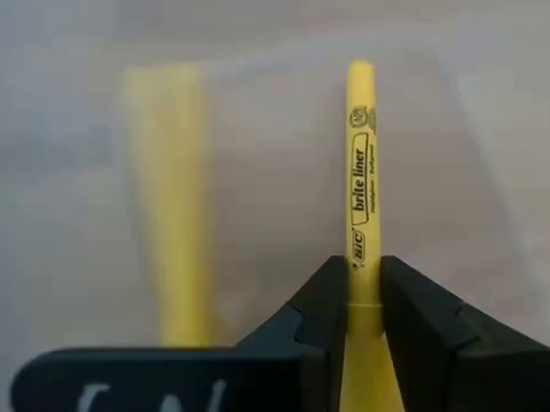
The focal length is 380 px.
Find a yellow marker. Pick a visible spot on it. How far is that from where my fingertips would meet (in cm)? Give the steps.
Where the fingertips would meet: pixel (366, 276), depth ≈ 11.0 cm
Yellow marker: pixel (165, 102), depth ≈ 12.1 cm
Ahead = object depth - fingertip depth = 12.1 - 11.0 = 1.1 cm
Right of the fingertips ≈ -6.4 cm
Down from the fingertips ≈ -5.5 cm
Straight-line distance = √(ahead² + right² + down²) = √(1.1² + (-6.4)² + (-5.5)²) = 8.5 cm
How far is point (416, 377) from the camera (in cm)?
7.5
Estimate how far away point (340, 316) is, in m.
0.077
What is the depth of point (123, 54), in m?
0.123
